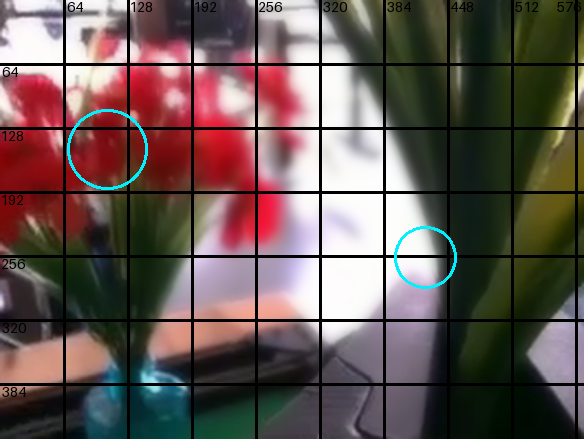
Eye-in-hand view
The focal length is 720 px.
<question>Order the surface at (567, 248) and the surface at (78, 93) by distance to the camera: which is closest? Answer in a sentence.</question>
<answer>The surface at (567, 248) is nearer the lens.</answer>
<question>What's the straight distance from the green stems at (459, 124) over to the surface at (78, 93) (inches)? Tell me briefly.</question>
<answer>About 12.5 inches, straight-line.</answer>
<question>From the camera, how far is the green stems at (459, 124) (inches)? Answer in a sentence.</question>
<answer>The camera is 3.3 inches from the green stems at (459, 124).</answer>
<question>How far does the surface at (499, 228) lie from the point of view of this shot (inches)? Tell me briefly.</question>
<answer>Estimated at 3.4 inches.</answer>
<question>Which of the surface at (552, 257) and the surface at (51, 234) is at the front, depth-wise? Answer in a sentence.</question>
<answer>The closer one is the surface at (552, 257).</answer>
